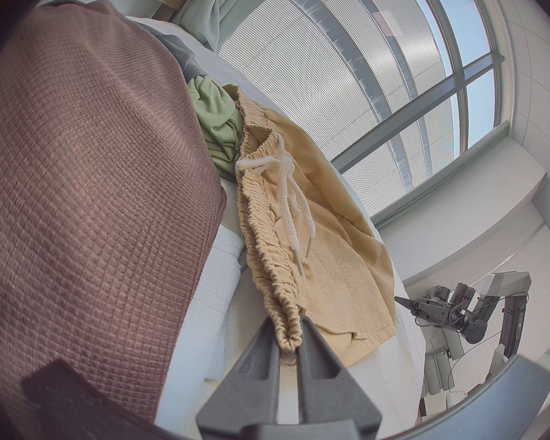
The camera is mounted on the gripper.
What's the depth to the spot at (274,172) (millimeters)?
Approx. 138 millimeters
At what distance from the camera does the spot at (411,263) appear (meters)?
Approx. 1.573 meters
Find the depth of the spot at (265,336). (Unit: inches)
Approx. 2.5 inches
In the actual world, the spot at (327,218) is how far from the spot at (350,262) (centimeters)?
Approx. 7.6 centimeters
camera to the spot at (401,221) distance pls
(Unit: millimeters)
Approx. 1794 millimeters
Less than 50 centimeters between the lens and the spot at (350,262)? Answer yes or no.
Yes
